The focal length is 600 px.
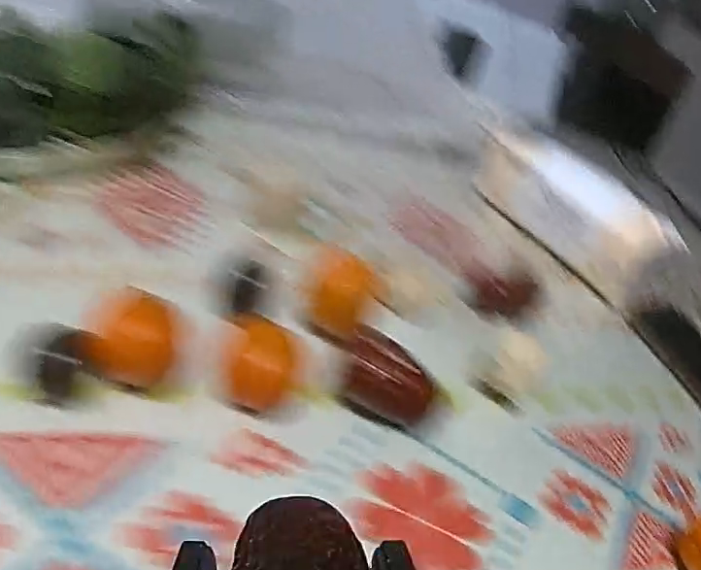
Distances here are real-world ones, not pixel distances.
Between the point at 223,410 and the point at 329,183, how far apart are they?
8.79 inches

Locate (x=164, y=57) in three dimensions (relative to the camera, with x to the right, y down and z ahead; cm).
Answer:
(-11.8, -15.6, 36.6)

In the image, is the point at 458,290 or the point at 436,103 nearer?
the point at 458,290

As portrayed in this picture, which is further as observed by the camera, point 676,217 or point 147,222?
point 676,217

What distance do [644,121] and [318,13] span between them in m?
1.40

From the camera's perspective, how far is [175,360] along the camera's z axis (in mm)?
209

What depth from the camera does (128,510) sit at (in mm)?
169

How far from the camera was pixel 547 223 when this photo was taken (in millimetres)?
427

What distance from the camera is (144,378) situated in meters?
0.20

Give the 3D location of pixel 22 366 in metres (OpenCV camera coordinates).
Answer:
(-0.124, 0.027, 0.201)

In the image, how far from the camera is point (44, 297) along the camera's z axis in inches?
9.22

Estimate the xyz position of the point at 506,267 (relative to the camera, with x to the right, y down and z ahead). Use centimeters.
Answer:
(10.3, -1.4, 38.7)

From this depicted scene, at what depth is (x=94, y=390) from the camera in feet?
0.67

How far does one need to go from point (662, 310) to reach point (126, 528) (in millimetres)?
397

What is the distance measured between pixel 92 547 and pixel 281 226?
0.21m

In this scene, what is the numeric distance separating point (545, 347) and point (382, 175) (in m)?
0.18

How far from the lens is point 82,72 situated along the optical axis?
1.028 feet

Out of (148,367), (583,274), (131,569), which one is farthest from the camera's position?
(583,274)

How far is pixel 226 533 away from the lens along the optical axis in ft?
0.57

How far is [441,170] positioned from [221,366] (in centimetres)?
33.5

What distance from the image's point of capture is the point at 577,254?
16.25 inches

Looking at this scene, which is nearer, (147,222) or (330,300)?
(330,300)

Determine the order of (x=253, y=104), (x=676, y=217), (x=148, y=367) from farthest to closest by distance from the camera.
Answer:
1. (x=676, y=217)
2. (x=253, y=104)
3. (x=148, y=367)
